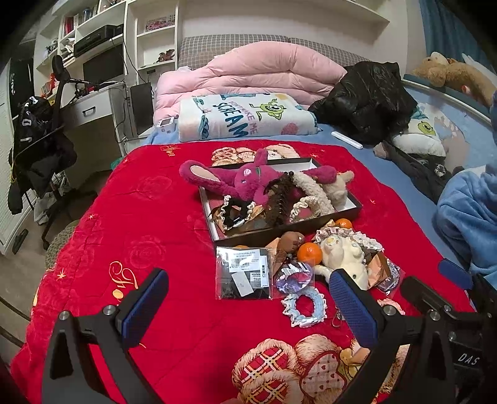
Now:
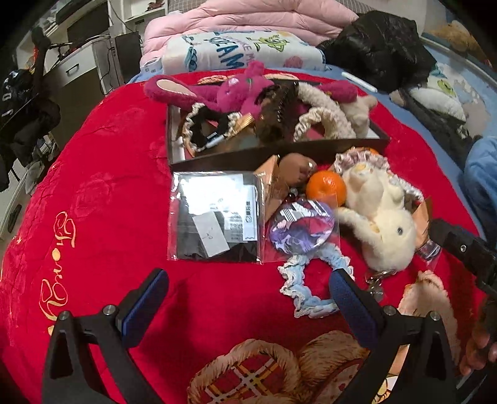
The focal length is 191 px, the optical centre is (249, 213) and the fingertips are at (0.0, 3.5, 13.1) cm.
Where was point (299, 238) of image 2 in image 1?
[292, 284]
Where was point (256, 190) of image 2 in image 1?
[267, 258]
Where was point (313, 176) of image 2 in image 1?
[301, 247]
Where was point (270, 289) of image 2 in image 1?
[277, 312]
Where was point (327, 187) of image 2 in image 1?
[309, 253]
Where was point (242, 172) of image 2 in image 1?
[259, 248]
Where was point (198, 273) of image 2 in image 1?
[235, 306]
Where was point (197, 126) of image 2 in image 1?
[227, 213]
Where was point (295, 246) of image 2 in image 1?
[290, 289]
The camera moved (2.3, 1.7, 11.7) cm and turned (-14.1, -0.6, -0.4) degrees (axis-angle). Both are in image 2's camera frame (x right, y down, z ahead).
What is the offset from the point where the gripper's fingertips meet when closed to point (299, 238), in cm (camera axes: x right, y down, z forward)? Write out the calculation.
Match in image 1: (292, 284)
Lens distortion: small
Without the rotation = (292, 284) rotated by (14.1, 0.6, 0.4) degrees = (291, 234)
Shift in x = 291 − 299 = -8 px, too small to triangulate
Depth ≈ 14.1 cm
Right of the camera = (x − centre x) × depth / focal length = (299 − 249) × 14.1 / 191 = 3.7 cm
Down from the camera = (y − centre y) × depth / focal length = (238 − 213) × 14.1 / 191 = 1.8 cm
Offset = (right, down, depth) − fingertips = (3.7, 1.8, 14.1) − (0.0, 3.5, 13.1) = (3.7, -1.7, 1.0) cm
If I closed now, would that point be between the fingertips? maybe
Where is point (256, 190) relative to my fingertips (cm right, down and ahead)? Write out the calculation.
Match in image 1: (267, 258)
Lens distortion: too large to triangulate
Depth ≈ 15.3 cm
Right of the camera = (x − centre x) × depth / focal length = (256 − 249) × 15.3 / 191 = 0.6 cm
Down from the camera = (y − centre y) × depth / focal length = (190 − 213) × 15.3 / 191 = -1.8 cm
Offset = (right, down, depth) − fingertips = (0.6, -1.8, 15.3) − (0.0, 3.5, 13.1) = (0.6, -5.3, 2.2) cm
If I closed now, would that point be between the fingertips? no
